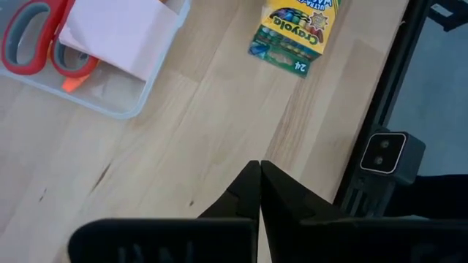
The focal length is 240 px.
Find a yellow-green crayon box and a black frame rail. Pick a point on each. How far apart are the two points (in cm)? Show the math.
Yellow-green crayon box: at (296, 33), depth ≈ 24.2 cm
Black frame rail: at (380, 109), depth ≈ 29.1 cm
Offset in the image plane ≈ 13.8 cm
Depth offset = 29.1 − 24.2 = 4.9 cm
Total distance = √(offset in the image plane² + depth offset²) = √(13.8² + 4.9²) = 14.6 cm
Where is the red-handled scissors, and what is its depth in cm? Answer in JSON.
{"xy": [29, 36], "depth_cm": 21.8}
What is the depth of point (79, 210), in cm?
22.0
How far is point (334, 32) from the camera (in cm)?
29.2
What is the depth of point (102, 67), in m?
0.23
